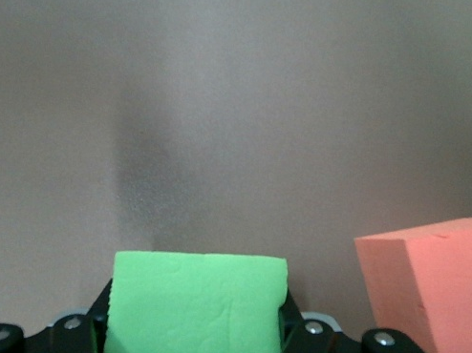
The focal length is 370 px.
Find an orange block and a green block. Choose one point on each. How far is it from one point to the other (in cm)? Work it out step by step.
Orange block: pixel (445, 282), depth ≈ 13.2 cm
Green block: pixel (193, 322), depth ≈ 11.9 cm
Offset in the image plane ≈ 9.0 cm
Depth offset = 13.2 − 11.9 = 1.3 cm
Total distance = √(offset in the image plane² + depth offset²) = √(9.0² + 1.3²) = 9.1 cm
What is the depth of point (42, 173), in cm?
20.5
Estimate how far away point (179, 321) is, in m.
0.12
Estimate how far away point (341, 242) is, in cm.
19.3
